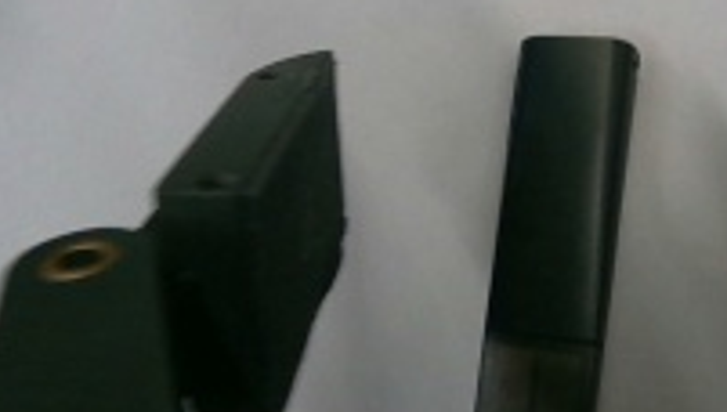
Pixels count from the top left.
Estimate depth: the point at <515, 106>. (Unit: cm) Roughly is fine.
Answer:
About 12 centimeters
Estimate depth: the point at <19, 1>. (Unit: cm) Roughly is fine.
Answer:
About 18 centimeters
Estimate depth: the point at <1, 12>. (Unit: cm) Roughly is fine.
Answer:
About 18 centimeters
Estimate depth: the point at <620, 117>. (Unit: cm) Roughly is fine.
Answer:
About 11 centimeters
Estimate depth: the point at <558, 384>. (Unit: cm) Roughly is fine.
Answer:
About 11 centimeters
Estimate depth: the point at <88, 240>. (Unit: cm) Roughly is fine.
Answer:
About 8 centimeters
